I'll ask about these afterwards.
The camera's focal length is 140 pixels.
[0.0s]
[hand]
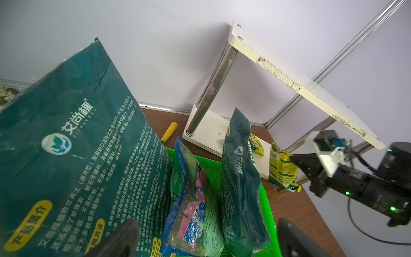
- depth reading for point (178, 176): 0.256 m
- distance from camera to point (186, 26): 0.407 m
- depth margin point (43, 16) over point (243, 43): 0.043 m
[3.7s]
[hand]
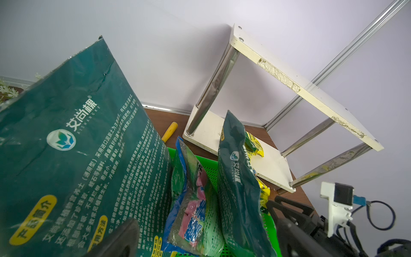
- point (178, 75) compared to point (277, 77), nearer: point (277, 77)
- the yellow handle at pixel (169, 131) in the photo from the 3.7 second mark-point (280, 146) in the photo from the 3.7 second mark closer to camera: the yellow handle at pixel (169, 131) in the photo from the 3.7 second mark
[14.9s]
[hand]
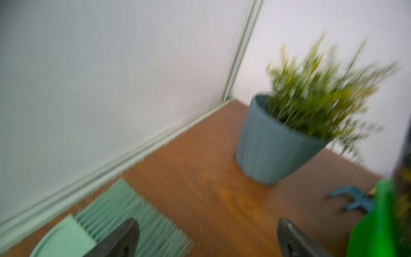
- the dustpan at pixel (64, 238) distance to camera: 0.144 m
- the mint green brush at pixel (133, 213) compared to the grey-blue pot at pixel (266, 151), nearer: the mint green brush
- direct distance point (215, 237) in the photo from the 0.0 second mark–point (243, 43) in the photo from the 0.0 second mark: 0.345 m
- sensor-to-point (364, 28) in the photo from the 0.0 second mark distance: 0.565 m
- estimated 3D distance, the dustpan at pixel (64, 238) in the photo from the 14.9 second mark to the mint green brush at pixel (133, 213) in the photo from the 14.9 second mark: 0.063 m
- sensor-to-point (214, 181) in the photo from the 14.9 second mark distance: 0.258 m
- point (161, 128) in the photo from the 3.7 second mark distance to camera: 0.516 m
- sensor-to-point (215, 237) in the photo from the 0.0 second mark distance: 0.264 m
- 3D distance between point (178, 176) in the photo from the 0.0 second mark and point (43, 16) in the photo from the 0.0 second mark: 0.449 m
